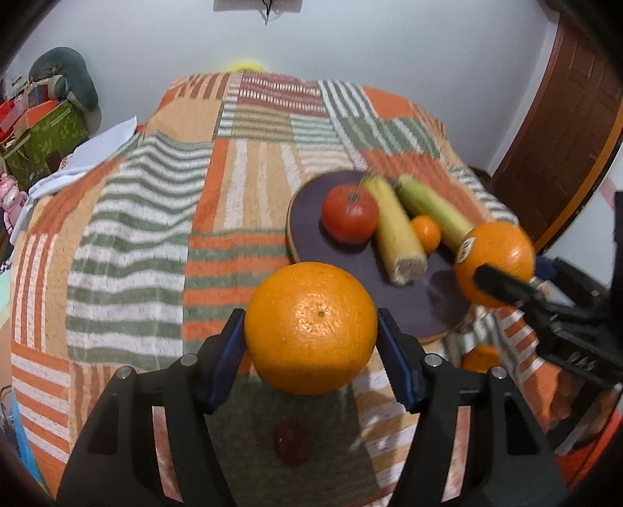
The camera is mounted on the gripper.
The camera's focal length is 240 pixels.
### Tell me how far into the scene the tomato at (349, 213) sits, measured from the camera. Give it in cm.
17.7 centimetres.

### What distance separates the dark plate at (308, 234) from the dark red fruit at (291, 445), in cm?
15.1 centimetres.

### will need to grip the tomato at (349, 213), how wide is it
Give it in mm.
47 millimetres.

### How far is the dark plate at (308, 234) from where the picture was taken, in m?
0.192 metres.

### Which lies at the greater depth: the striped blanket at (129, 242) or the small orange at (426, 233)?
The small orange.

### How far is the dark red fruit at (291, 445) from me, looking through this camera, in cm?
10.0 centimetres.

